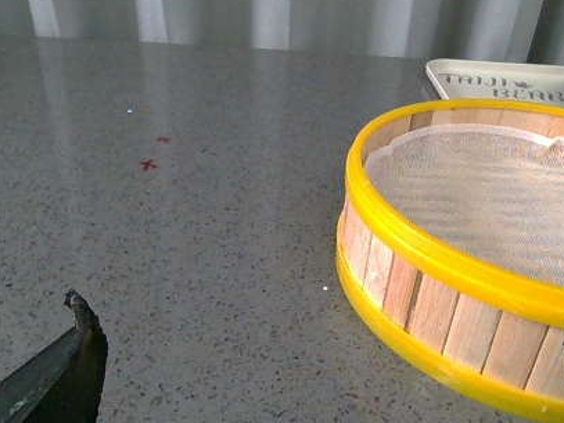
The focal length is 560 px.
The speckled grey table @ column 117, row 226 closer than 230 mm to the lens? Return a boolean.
False
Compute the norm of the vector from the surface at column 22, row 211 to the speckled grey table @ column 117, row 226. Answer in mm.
66 mm.
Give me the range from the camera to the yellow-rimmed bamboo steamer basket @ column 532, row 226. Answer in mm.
318 mm.
